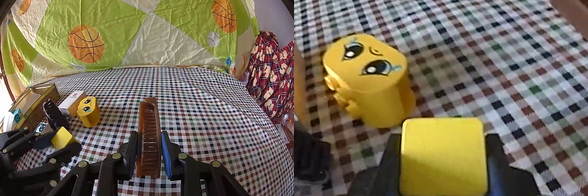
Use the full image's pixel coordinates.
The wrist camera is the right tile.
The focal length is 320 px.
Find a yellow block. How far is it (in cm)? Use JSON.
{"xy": [441, 169], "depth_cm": 10.1}
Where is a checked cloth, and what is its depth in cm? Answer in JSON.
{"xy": [504, 10], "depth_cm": 26.5}
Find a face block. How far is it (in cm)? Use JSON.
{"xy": [368, 79], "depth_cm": 17.1}
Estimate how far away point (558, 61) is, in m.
0.212
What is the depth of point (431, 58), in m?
0.227
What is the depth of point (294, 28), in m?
0.281
